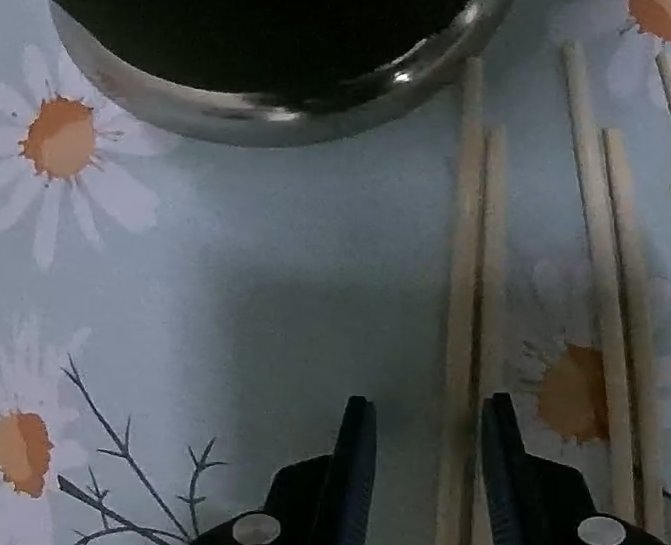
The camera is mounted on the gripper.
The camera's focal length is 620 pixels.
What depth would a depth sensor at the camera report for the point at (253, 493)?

Approx. 13.4 cm

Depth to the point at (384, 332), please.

Approx. 13.2 cm

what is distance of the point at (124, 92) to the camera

Approx. 12.9 cm

